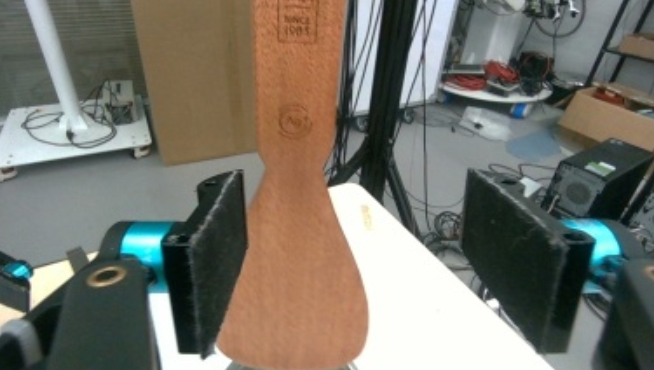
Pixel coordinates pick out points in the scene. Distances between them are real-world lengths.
the spot at x=511, y=109 to the spot at x=246, y=116 straight line: 1.8 m
the spot at x=504, y=68 depth estimate: 2.6 m
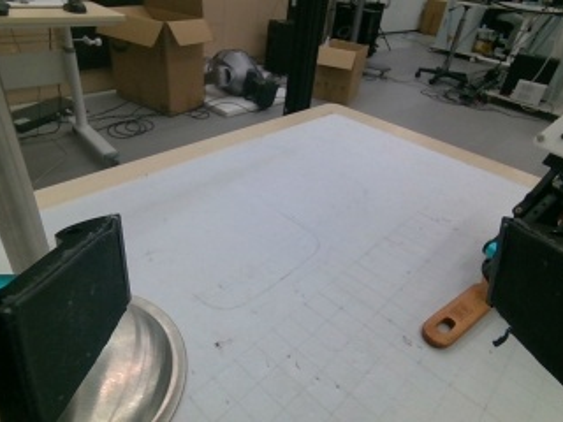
the spot at x=551, y=331 to the spot at x=116, y=111 straight line: 2.4 m
the spot at x=257, y=51 depth estimate: 3.2 m
